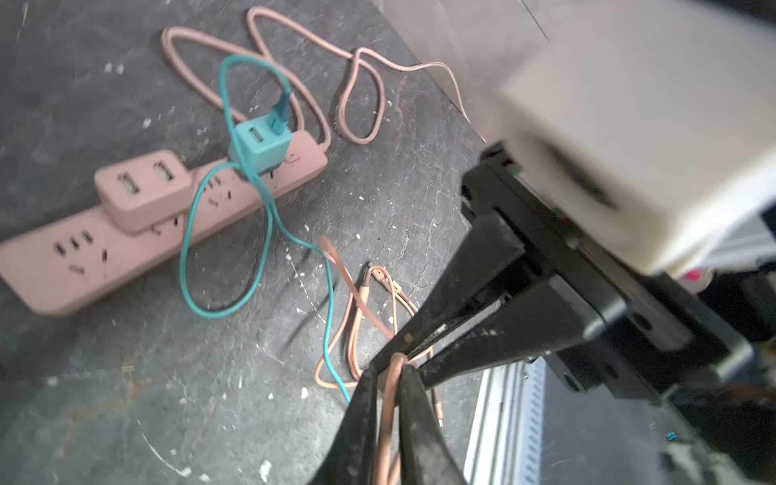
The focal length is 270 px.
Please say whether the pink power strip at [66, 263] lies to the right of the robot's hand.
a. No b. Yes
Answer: a. No
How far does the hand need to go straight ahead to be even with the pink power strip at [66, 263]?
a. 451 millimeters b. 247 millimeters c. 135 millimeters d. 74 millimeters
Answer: d. 74 millimeters
